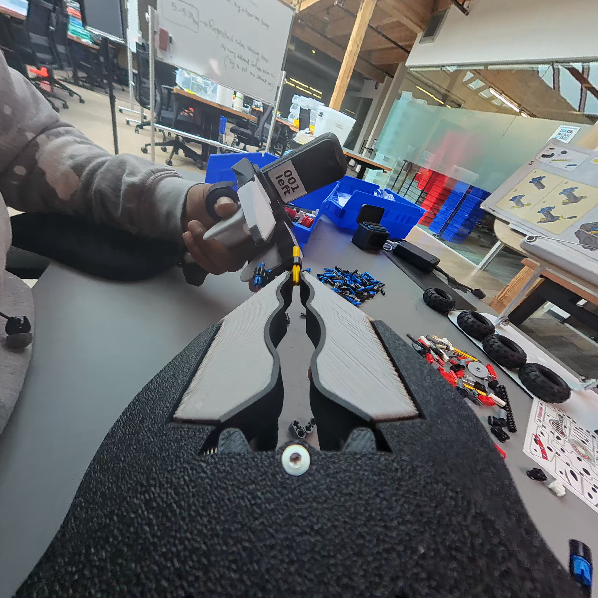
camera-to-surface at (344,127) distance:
13 ft
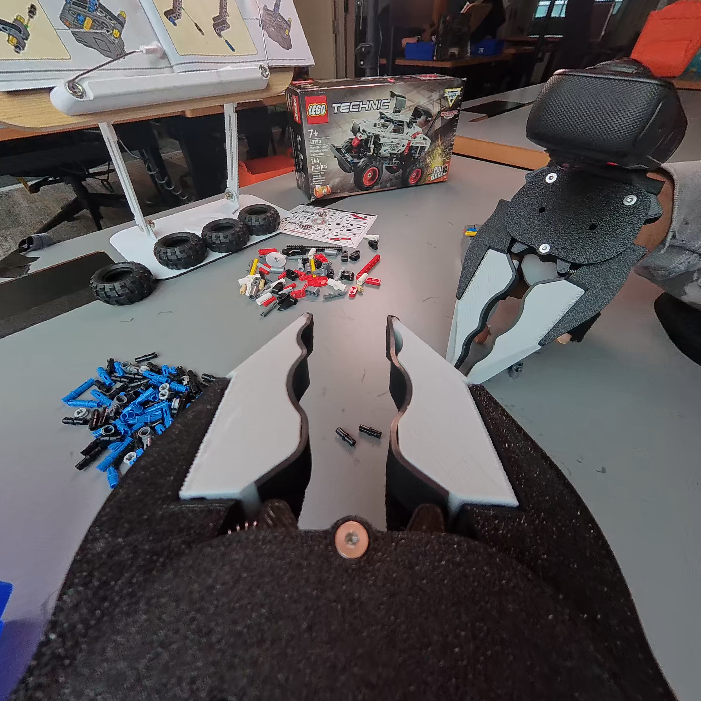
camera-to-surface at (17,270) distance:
1 ft
